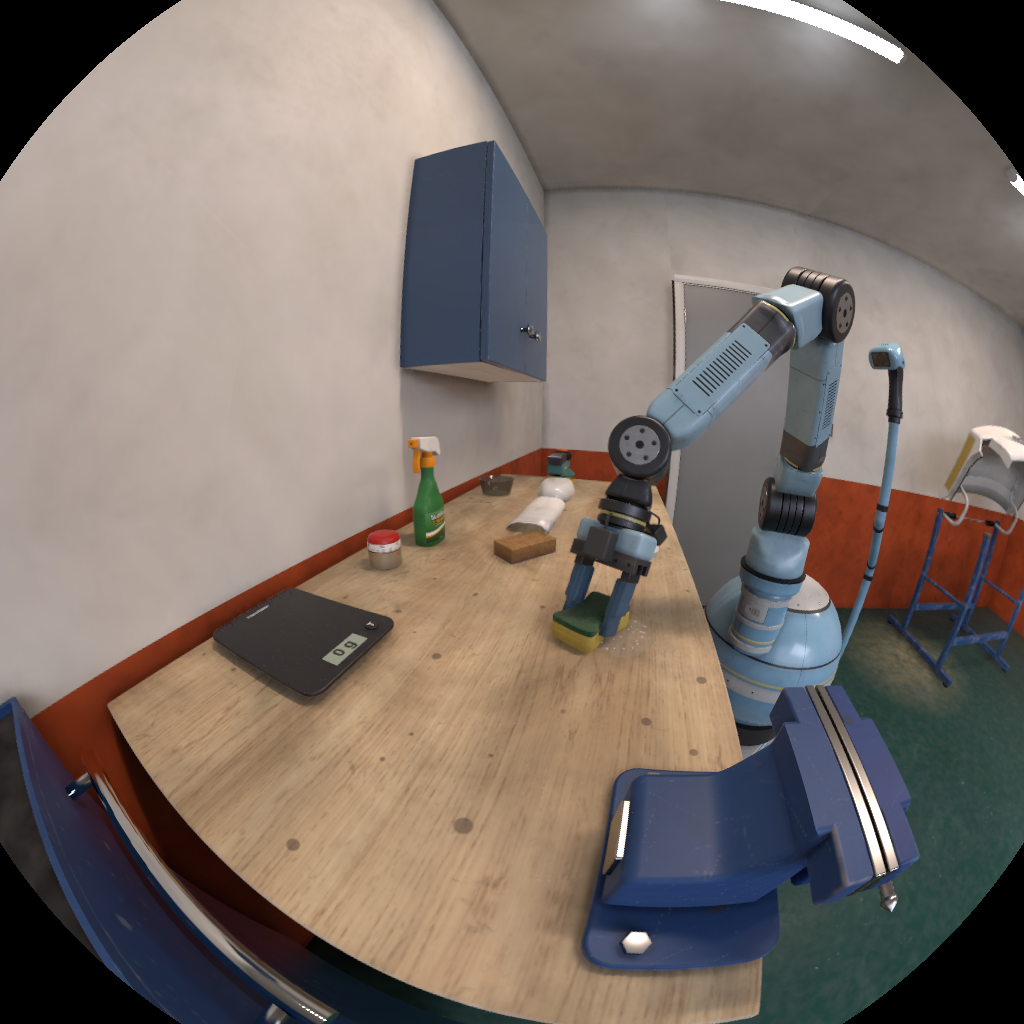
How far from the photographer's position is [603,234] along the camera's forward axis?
5.908 ft

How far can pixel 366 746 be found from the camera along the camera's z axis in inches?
10.45

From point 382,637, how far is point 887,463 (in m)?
1.167

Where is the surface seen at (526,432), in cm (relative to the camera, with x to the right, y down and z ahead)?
(7.7, -42.2, 191.9)

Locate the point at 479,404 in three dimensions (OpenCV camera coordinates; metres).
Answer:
(-0.115, -0.382, 1.265)

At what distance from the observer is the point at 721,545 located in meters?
2.016

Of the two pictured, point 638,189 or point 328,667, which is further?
point 638,189

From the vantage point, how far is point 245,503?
440mm

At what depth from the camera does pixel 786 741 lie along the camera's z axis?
0.133 meters

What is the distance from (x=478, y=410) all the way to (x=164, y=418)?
1.045 meters

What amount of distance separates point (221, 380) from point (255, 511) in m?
0.200

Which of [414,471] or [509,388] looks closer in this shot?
[414,471]

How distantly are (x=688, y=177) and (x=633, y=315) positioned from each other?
1.047 metres

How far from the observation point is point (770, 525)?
0.713 meters

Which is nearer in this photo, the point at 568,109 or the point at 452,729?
the point at 452,729

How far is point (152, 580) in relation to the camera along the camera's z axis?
29.1 cm

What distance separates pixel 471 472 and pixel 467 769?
3.521 feet

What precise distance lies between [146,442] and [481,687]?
0.487 m

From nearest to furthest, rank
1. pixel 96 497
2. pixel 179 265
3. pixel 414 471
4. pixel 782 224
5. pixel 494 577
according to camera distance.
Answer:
pixel 96 497 < pixel 179 265 < pixel 494 577 < pixel 414 471 < pixel 782 224

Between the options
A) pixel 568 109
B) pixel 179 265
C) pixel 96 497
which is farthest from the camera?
pixel 568 109

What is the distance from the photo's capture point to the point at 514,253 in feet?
2.599

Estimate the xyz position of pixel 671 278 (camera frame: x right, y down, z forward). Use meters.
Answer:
(0.967, -1.415, 1.770)

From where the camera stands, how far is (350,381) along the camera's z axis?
24.84 inches
